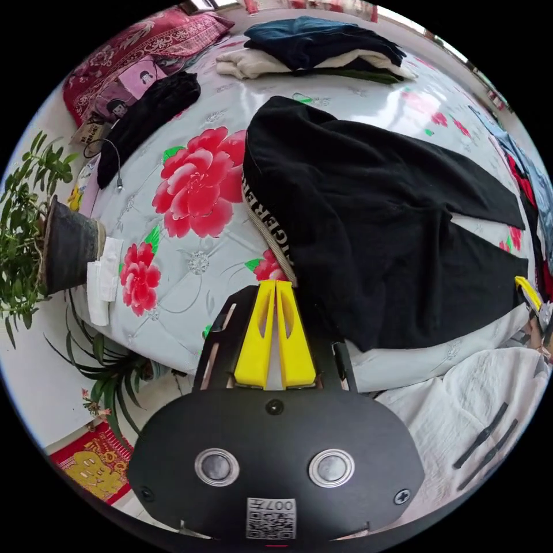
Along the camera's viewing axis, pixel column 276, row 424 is 4.0 centimeters out.
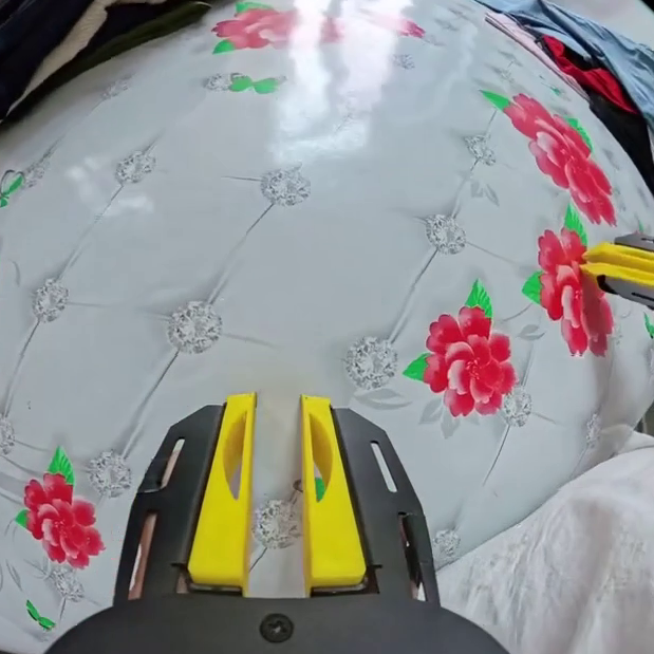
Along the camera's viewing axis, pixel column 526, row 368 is 21.8 centimeters out.
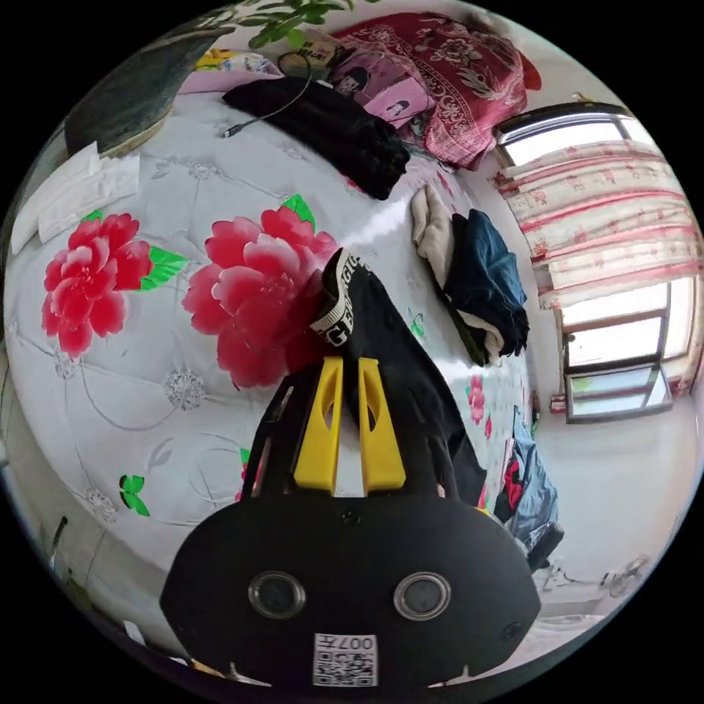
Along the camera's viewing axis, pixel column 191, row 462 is 12.6 centimeters out.
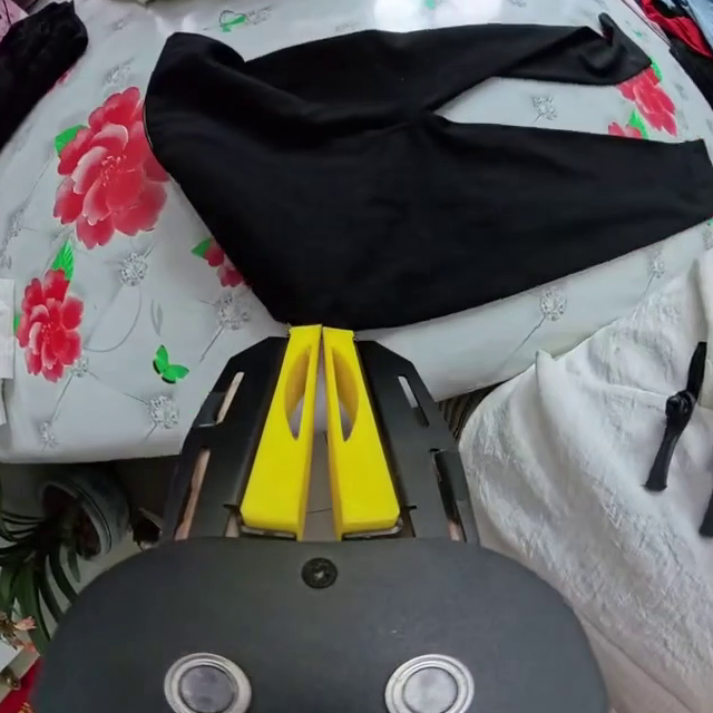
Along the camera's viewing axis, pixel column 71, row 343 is 25.7 centimeters out.
